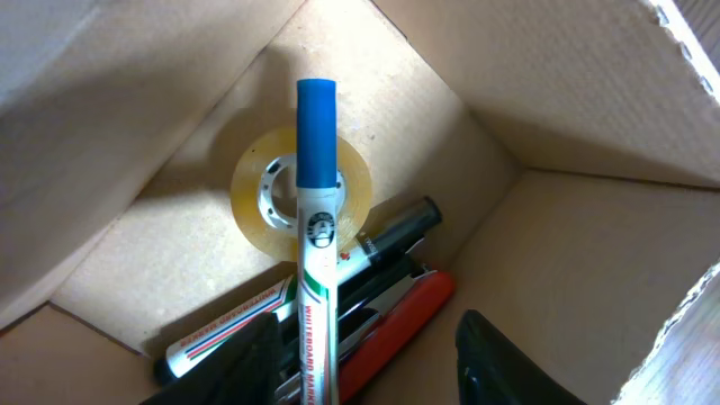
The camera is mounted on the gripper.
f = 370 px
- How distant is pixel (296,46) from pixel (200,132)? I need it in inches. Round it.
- 2 inches
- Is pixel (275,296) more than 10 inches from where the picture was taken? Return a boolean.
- false
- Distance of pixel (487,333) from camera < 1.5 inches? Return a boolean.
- false
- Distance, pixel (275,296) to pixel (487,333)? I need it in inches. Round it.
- 4 inches
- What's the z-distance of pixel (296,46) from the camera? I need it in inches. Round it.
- 6 inches
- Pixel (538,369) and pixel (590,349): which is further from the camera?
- pixel (590,349)
